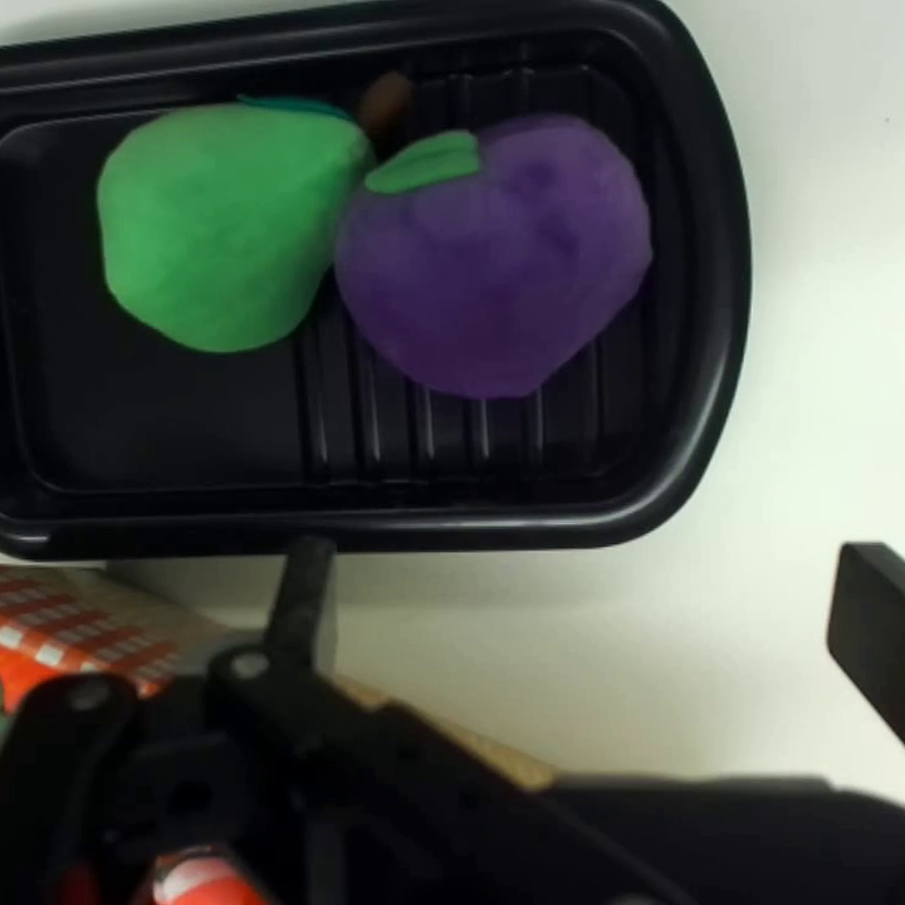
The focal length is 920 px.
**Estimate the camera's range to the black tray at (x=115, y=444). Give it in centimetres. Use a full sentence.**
In camera coordinates, the black tray at (x=115, y=444) has a depth of 30.4cm.

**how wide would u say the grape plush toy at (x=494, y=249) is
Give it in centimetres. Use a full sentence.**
Side to side, the width of the grape plush toy at (x=494, y=249) is about 7.5cm.

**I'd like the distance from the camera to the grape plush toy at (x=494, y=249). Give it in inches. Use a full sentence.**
Along the camera's viewing axis, the grape plush toy at (x=494, y=249) is 8.5in out.

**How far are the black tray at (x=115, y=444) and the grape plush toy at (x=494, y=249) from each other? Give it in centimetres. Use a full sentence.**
The straight-line distance between the black tray at (x=115, y=444) and the grape plush toy at (x=494, y=249) is 15.3cm.

